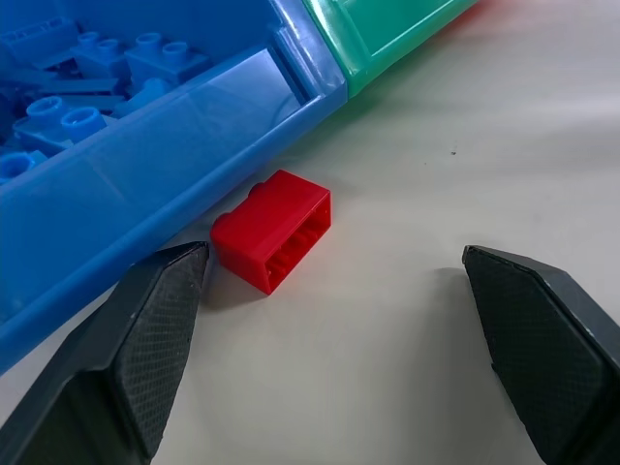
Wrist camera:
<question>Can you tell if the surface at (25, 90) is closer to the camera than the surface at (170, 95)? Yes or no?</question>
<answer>no</answer>
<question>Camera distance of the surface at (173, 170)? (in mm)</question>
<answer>81 millimeters</answer>
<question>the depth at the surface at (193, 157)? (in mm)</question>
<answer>83 millimeters</answer>
